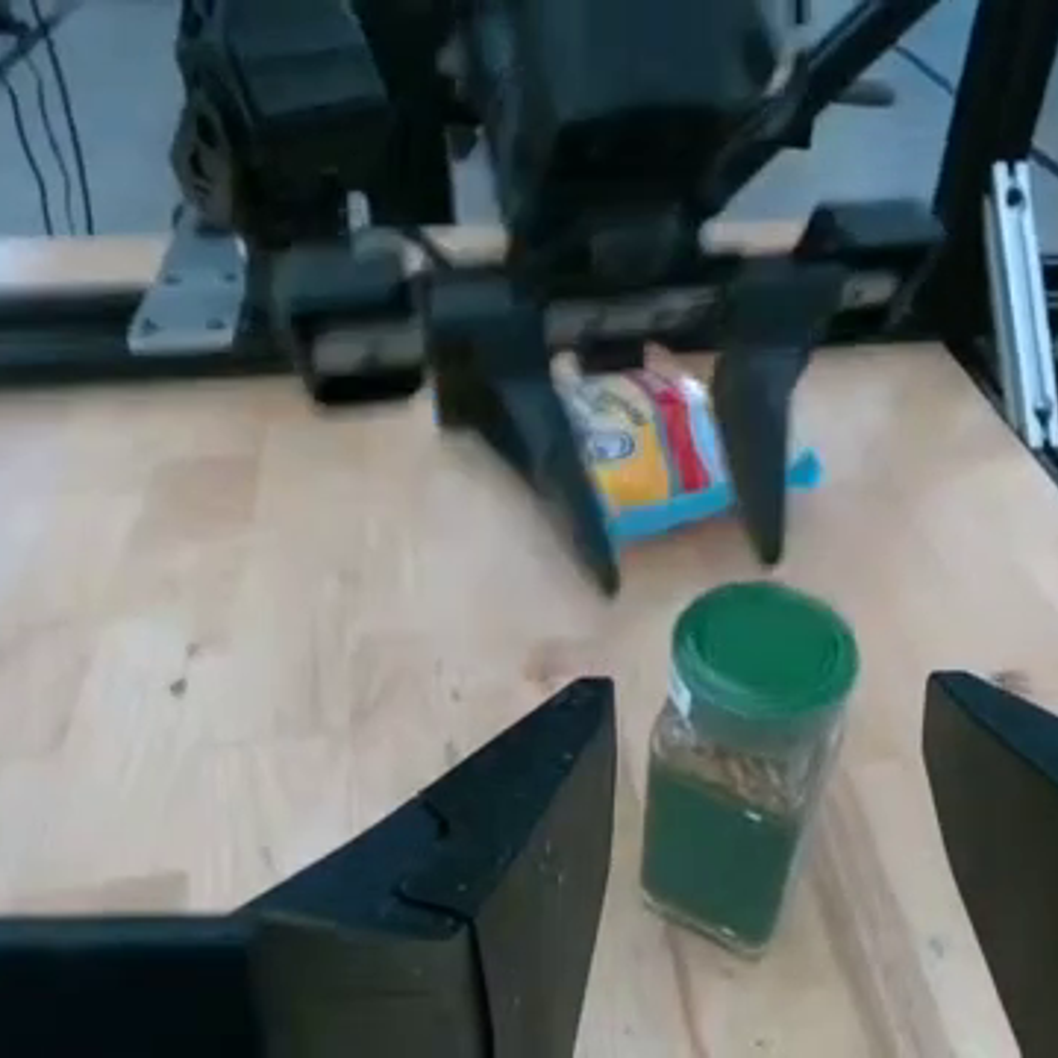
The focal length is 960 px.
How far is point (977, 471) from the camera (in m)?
0.467
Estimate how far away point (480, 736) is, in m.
0.330
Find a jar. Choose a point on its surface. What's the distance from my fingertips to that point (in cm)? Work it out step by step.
Where the fingertips would meet: at (763, 705), depth ≈ 11.0 cm
Jar: at (745, 759), depth ≈ 22.3 cm
Forward = object depth - fingertip depth = 22.3 - 11.0 = 11.3 cm
Right of the fingertips ≈ 0.6 cm
Down from the fingertips ≈ 3.3 cm
Distance = √(forward² + right² + down²) = √(11.3² + 0.6² + 3.3²) = 11.8 cm
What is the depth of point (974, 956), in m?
0.280
